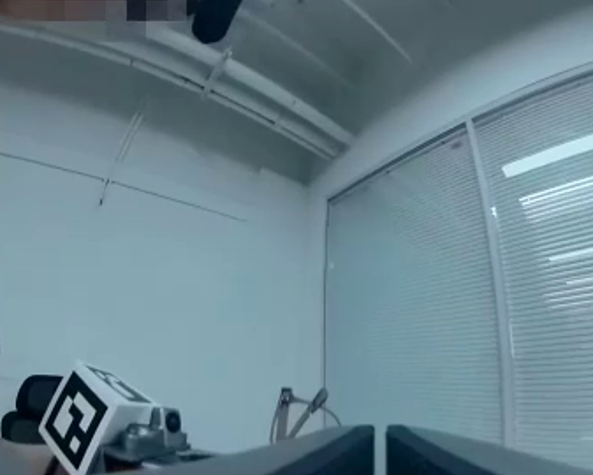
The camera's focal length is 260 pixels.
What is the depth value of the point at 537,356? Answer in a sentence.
The point at 537,356 has a depth from the camera of 562 mm.
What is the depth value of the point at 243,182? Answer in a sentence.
The point at 243,182 has a depth from the camera of 1975 mm.
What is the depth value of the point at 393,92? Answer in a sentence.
The point at 393,92 has a depth from the camera of 1668 mm.
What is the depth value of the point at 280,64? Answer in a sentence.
The point at 280,64 has a depth from the camera of 2212 mm.
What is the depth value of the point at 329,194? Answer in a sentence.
The point at 329,194 has a depth from the camera of 1900 mm.
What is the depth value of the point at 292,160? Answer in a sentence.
The point at 292,160 has a depth from the camera of 2270 mm.
